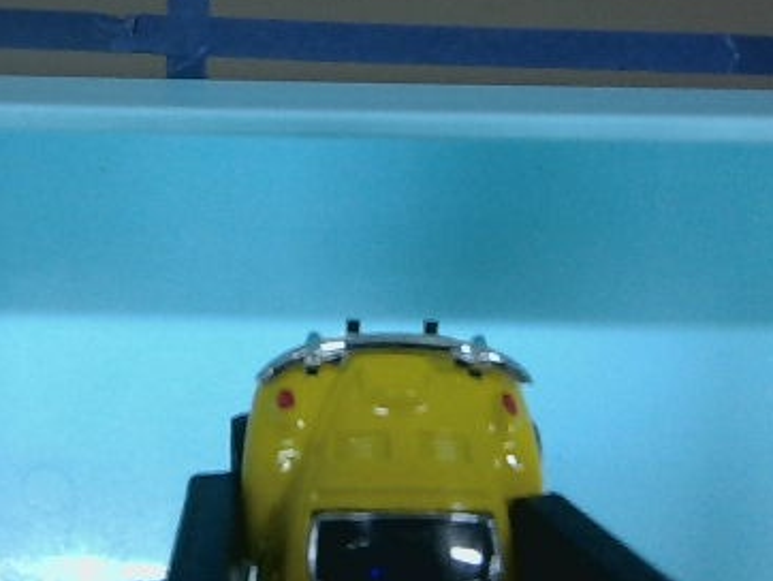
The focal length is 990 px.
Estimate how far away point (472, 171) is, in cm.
24.4
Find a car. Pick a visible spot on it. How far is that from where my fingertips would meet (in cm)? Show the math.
Where the fingertips would meet: pixel (380, 530), depth: about 16.0 cm
Car: pixel (393, 537), depth: about 13.3 cm
Forward = object depth - fingertip depth = 13.3 - 16.0 = -2.7 cm
Right of the fingertips: about 0.0 cm
Down from the fingertips: about -0.9 cm
Straight-line distance = sqrt(forward^2 + right^2 + down^2) = sqrt((-2.7)^2 + 0.0^2 + (-0.9)^2) = 2.8 cm
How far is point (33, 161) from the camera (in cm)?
24.4
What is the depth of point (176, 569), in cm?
12.4
